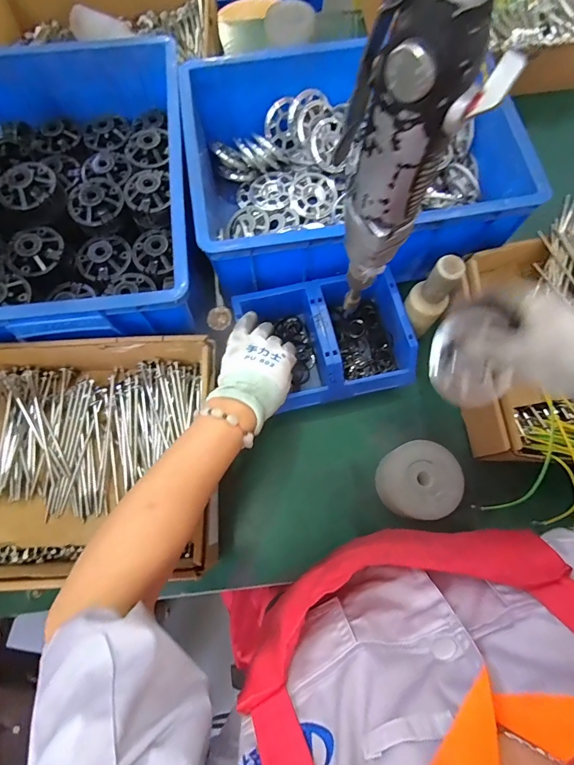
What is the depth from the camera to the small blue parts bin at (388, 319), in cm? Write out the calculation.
Edges: (341, 275), (368, 393)
Physical size across the line of sight ≈ 16.3 cm
Apparent size = √((368 - 341)² + (393 - 275)²) = 121 px
Focal length ≈ 390 px
Distance from the camera = focal length × physical size / apparent size = 390 × 16.3 / 121 = 52.5 cm
